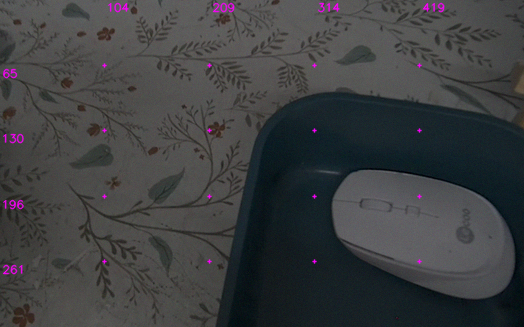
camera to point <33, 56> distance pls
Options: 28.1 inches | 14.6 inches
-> 14.6 inches
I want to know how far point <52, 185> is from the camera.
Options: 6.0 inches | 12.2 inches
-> 12.2 inches
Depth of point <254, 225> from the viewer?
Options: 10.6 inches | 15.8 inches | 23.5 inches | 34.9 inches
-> 10.6 inches
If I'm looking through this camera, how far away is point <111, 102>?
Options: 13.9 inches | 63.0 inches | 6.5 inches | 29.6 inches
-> 13.9 inches
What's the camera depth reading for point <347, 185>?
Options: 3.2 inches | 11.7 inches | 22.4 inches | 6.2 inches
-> 11.7 inches
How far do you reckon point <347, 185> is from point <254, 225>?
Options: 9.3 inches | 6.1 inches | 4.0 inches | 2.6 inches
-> 2.6 inches
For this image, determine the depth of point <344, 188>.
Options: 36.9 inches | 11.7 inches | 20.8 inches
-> 11.7 inches
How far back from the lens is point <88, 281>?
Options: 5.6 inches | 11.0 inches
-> 11.0 inches
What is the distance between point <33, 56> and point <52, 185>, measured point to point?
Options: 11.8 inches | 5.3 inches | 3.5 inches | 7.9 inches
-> 5.3 inches
